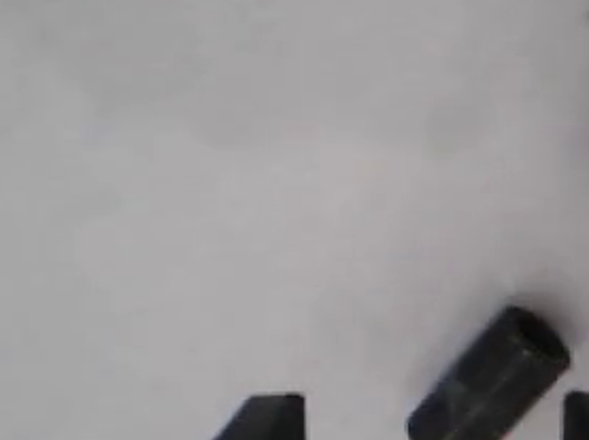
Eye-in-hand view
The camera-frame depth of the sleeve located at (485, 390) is 21.2 centimeters.
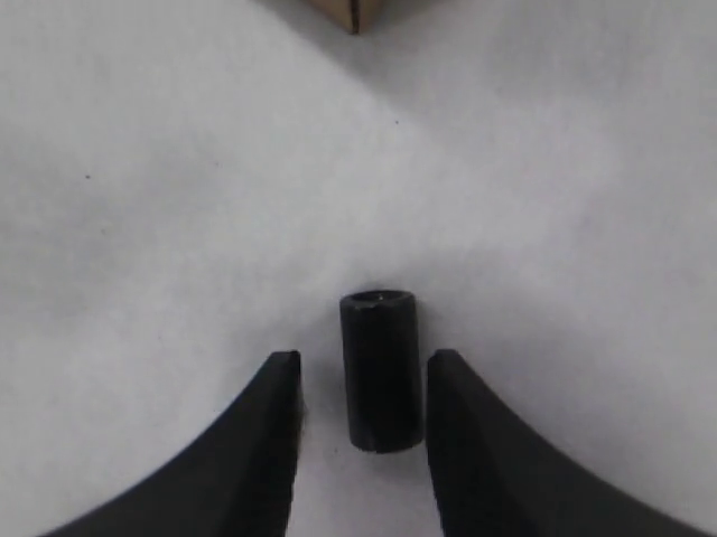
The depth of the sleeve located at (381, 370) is 12.2 centimeters.
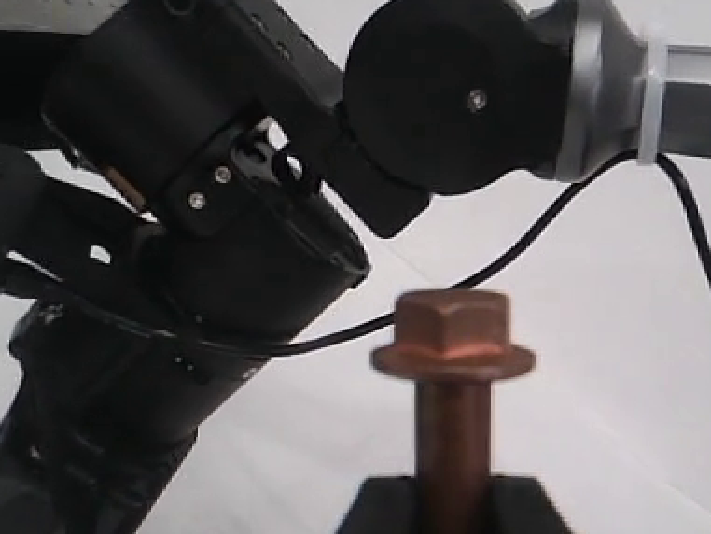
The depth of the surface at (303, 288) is 27.8 centimeters.
